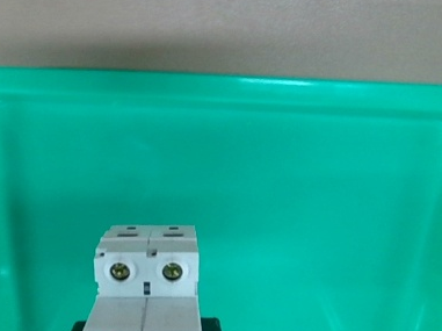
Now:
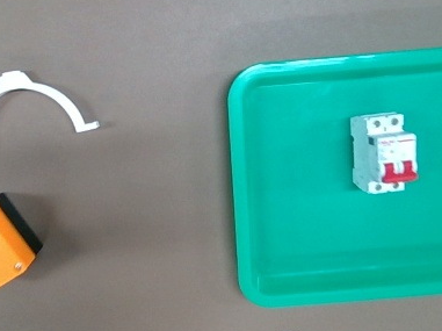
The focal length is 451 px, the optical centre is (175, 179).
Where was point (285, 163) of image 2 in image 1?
[62, 224]
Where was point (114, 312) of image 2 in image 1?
out of view
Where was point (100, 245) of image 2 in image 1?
out of view
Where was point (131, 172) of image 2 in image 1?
out of view
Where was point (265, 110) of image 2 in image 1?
[25, 141]
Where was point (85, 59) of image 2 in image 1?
out of view
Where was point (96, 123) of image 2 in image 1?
out of view
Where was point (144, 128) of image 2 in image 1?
out of view
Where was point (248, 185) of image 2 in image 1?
out of view
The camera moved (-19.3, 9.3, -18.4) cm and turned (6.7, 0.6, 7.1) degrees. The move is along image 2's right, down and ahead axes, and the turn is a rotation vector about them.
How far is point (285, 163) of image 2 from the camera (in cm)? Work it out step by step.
Same point in image 1: (62, 224)
Lens distortion: small
Without the rotation = (62, 224) rotated by (-6.7, -0.6, -7.1) degrees = (64, 293)
Shift in x = 64 - 285 = -221 px
Pixels from centre = 64 - 175 = -111 px
Depth = (focal length · move right - pixels from centre · move ahead) / shift = (451 · (-19.3) - (-111) · (-18.4)) / (-221) = (-8704.3 - 2042.4) / (-221) = -10746.7 / (-221) = 48.6 cm
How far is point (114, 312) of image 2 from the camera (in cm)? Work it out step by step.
Same point in image 1: out of view, so can't triangulate
Estimated depth ≈ 52.8 cm
